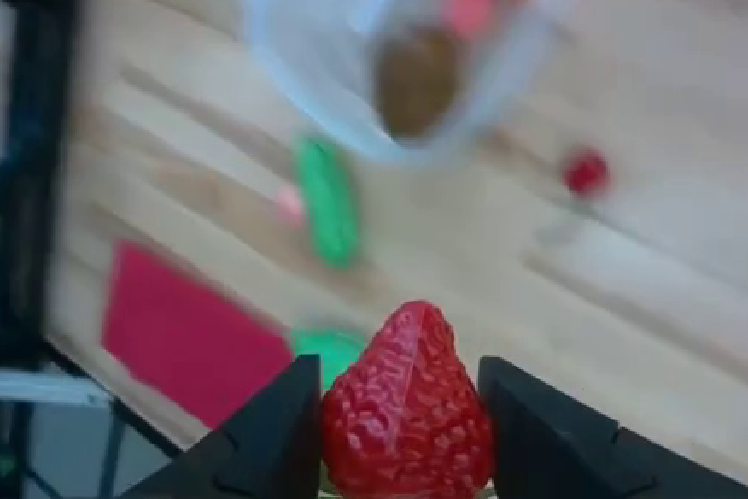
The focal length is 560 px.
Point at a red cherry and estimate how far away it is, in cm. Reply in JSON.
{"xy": [586, 170], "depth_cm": 29.5}
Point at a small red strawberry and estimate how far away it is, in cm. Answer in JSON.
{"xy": [407, 431], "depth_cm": 9.3}
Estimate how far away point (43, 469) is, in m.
0.656
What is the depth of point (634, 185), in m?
0.302
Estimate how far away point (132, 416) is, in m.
0.555
